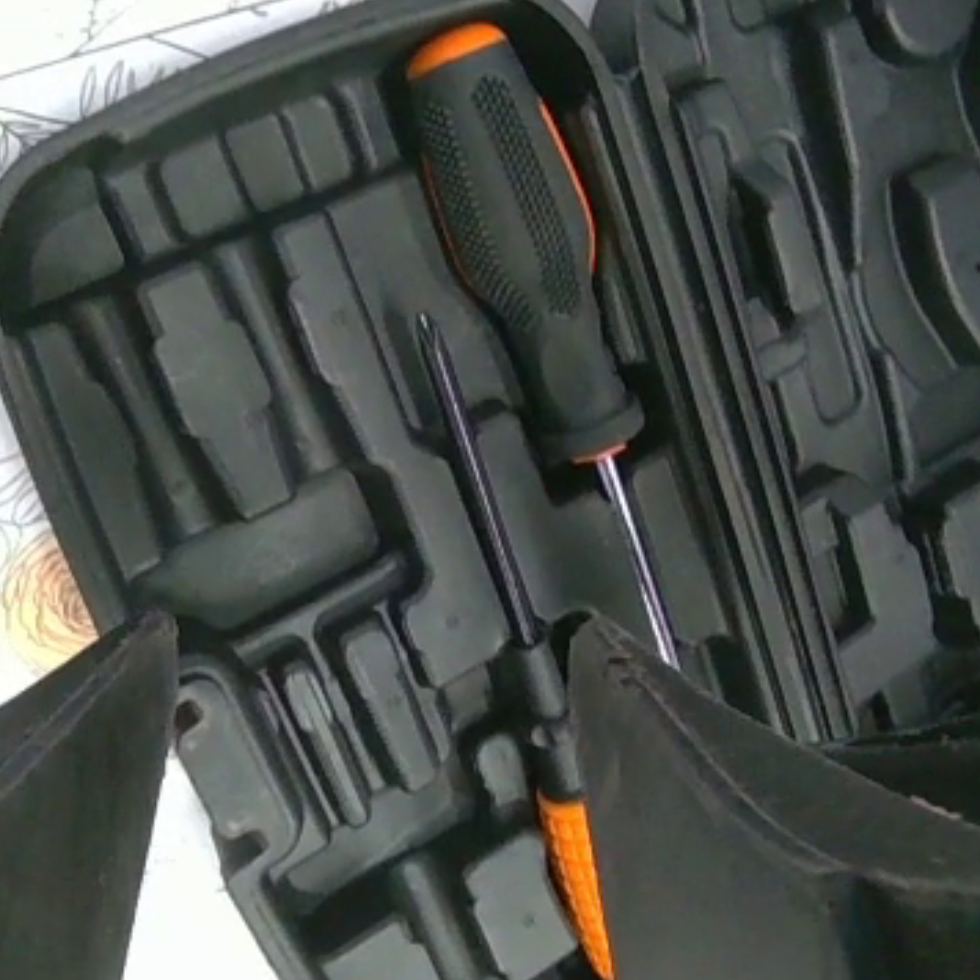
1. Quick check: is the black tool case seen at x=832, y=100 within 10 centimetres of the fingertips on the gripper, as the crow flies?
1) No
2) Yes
1)
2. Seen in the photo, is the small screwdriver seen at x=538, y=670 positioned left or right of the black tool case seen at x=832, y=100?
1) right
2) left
2)
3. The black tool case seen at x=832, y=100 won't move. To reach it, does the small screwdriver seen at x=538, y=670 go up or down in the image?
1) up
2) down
1)
